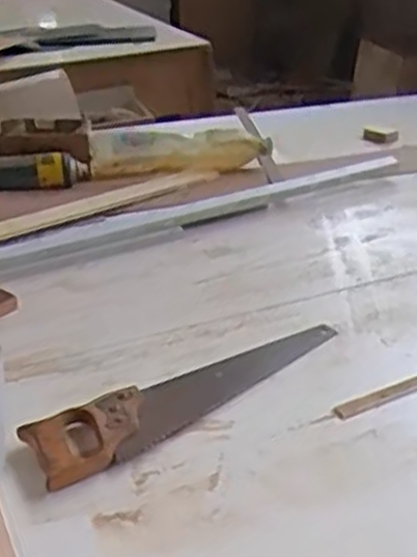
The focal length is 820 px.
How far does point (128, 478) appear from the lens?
787 millimetres

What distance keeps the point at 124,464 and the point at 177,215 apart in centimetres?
57.2

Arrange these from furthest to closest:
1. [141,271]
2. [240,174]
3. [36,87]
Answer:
[36,87] → [240,174] → [141,271]

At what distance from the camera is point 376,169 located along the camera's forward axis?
1.466 meters

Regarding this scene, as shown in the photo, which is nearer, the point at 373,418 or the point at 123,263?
the point at 373,418

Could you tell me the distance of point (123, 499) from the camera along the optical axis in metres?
0.761

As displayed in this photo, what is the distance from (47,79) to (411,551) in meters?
1.726

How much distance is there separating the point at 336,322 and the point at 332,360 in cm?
8.1

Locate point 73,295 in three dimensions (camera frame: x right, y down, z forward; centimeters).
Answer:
(-18.3, 2.2, 112.6)

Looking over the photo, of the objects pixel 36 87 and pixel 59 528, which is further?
pixel 36 87

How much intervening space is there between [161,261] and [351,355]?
1.174ft

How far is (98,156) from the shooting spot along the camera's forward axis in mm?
1480

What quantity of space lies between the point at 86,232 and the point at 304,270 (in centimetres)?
34.9

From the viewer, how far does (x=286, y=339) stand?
0.997 metres

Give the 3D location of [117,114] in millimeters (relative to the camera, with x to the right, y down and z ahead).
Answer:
(-284, -514, 2579)

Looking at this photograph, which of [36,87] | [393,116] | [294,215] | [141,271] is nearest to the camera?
[141,271]

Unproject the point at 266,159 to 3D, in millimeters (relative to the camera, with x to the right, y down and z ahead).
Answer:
(108, -223, 1531)

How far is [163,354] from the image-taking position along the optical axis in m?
0.970

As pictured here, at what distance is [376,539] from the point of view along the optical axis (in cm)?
71.2

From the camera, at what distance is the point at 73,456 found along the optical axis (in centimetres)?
79.6

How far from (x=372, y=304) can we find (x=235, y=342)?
0.200 meters

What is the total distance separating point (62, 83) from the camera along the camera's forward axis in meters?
2.141

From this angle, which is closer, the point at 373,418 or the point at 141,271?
the point at 373,418
